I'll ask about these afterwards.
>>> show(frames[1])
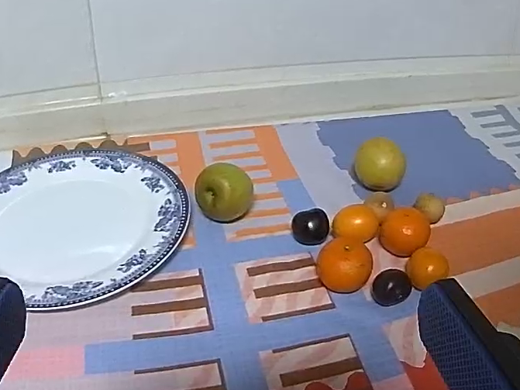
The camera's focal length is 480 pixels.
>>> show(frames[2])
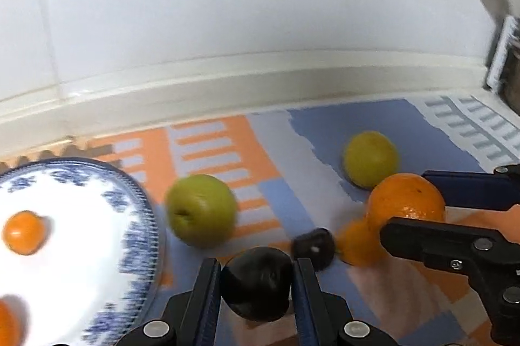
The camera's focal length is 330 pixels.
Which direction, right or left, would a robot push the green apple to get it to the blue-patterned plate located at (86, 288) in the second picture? left
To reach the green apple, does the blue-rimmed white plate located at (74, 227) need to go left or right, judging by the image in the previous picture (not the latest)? right
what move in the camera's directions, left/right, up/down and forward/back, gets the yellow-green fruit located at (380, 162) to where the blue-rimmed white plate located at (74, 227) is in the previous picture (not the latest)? 27.0cm left, 5.4cm down, 1.9cm back
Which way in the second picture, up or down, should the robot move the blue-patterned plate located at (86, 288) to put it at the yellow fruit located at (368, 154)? up
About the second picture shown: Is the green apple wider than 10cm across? no
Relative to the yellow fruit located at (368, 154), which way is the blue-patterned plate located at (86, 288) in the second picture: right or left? left
